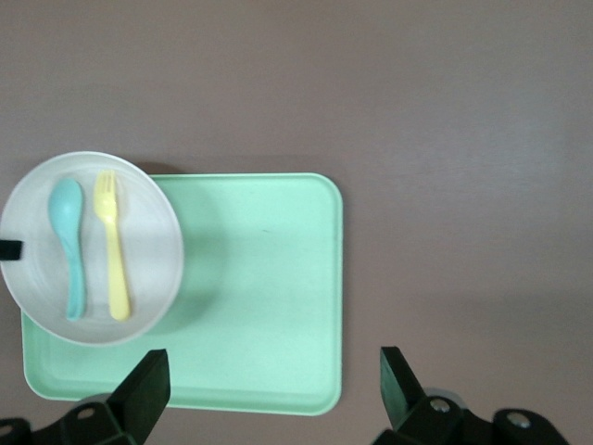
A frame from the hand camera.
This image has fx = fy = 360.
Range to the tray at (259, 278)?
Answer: 39.1 centimetres.
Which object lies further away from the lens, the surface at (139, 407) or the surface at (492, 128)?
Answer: The surface at (492, 128).
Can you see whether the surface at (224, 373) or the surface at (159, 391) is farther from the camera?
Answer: The surface at (224, 373).
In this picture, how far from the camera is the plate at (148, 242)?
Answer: 39.9 centimetres.
